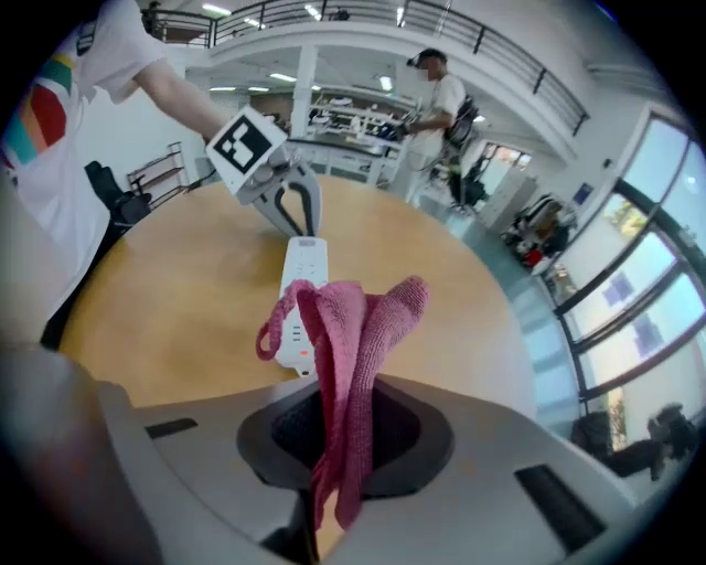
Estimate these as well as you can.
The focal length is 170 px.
### What's the camera depth reading for pixel column 360, row 423? Measure in mm. Reply in plain English.
The distance between the lens and pixel column 360, row 423 is 94 mm.

